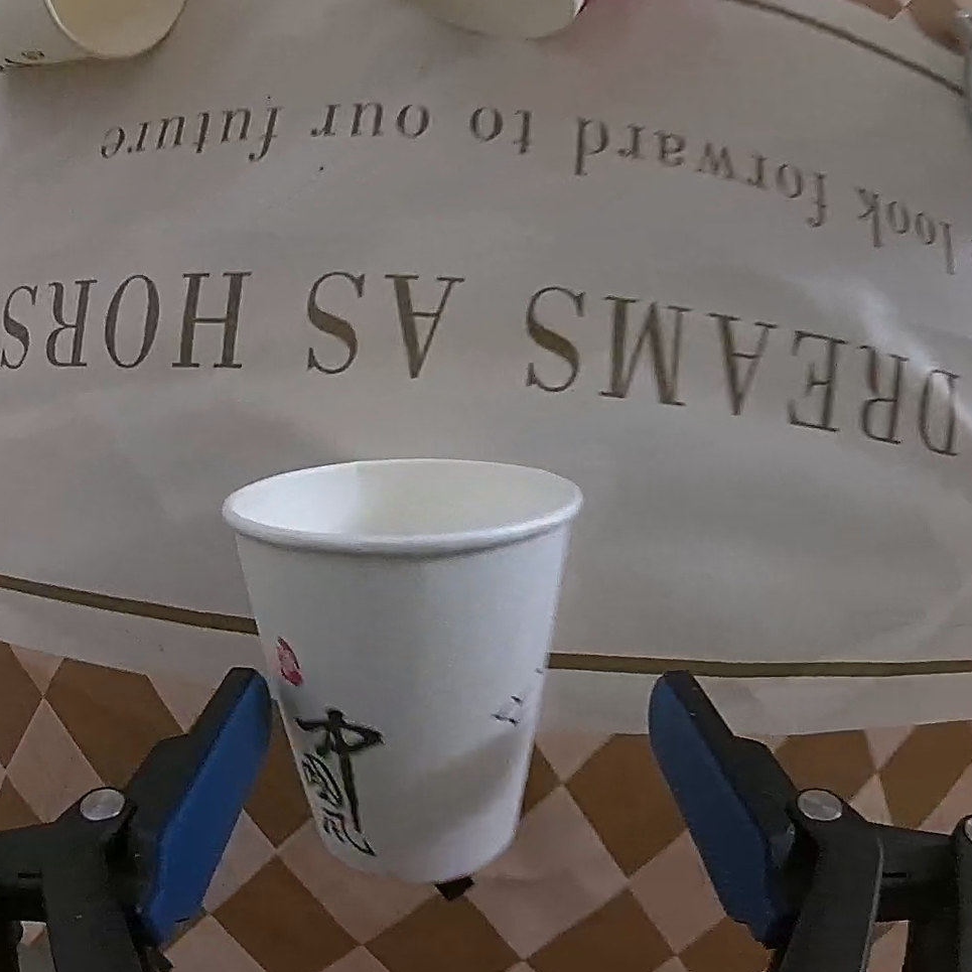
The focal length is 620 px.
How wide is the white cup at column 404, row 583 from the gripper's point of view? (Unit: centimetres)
5.7 centimetres
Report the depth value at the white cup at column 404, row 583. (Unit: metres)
0.098 metres
